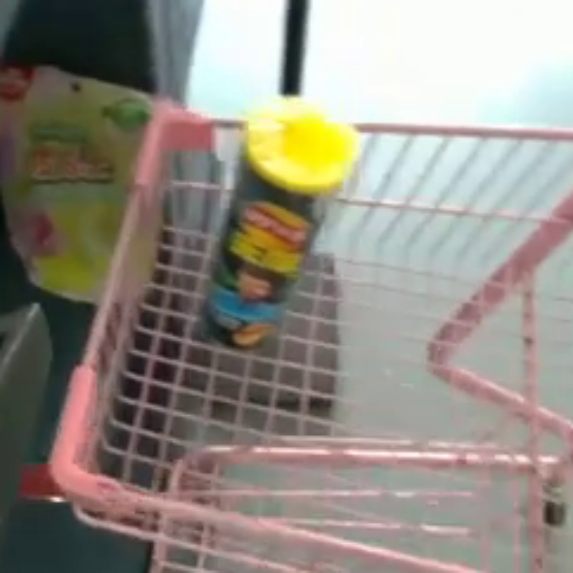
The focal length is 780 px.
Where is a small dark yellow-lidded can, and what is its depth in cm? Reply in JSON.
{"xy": [299, 145], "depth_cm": 45.5}
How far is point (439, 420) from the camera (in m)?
1.289
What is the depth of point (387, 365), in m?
1.333
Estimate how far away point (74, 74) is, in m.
0.642
